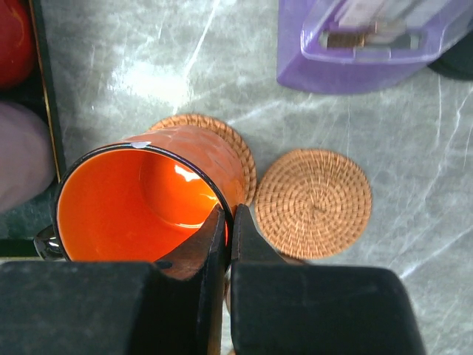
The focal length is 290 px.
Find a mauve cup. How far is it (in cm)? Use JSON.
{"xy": [26, 158], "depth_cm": 20.2}
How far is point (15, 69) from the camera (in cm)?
20.5
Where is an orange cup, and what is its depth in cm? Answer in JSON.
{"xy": [142, 192], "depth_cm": 19.9}
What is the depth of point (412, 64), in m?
0.17
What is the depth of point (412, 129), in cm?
23.6
